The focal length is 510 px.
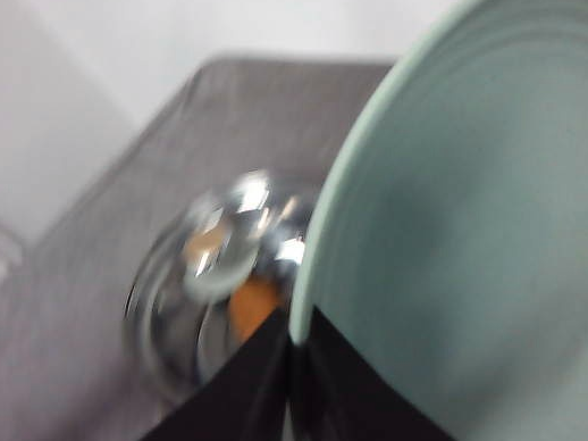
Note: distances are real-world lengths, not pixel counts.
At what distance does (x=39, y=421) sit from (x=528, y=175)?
680 millimetres

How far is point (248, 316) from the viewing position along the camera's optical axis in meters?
0.484

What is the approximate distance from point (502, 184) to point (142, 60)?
1.217m

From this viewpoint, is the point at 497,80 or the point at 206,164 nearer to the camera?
the point at 497,80

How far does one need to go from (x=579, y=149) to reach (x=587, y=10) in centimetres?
4.4

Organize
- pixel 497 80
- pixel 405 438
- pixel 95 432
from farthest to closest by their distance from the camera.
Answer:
1. pixel 95 432
2. pixel 497 80
3. pixel 405 438

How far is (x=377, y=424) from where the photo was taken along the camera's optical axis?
2.99 inches

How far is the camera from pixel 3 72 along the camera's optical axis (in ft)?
4.597

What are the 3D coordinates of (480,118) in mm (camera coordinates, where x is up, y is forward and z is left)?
(29, 146, -53)

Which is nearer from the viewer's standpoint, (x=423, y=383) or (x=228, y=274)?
(x=423, y=383)

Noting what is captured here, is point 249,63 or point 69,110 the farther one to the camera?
point 69,110

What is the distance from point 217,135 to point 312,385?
2.670 ft

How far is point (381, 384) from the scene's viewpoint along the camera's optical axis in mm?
87

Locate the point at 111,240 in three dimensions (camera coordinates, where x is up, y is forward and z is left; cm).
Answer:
(-3.1, 82.2, 29.0)

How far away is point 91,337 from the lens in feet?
2.314

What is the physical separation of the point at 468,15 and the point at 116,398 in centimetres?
62.1

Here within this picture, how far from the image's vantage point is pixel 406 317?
0.517 feet

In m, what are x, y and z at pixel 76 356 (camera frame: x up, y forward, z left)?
(-0.180, 0.695, 0.289)

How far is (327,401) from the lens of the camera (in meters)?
0.084

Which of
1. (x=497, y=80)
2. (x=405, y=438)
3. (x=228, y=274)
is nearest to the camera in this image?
(x=405, y=438)

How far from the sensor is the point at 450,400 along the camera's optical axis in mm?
169

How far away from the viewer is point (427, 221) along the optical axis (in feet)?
0.499

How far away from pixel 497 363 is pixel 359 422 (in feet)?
0.385
